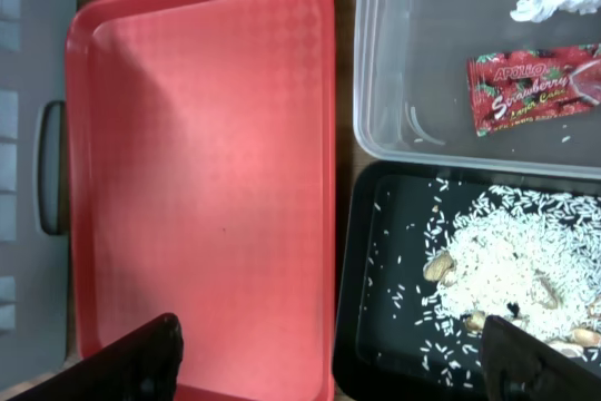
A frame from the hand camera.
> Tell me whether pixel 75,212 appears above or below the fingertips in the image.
Above
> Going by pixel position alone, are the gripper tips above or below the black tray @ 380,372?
Above
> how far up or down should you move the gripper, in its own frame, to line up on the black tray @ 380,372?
18.7 cm down
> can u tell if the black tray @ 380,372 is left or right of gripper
Right
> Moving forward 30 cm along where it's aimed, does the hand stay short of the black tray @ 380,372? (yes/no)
No
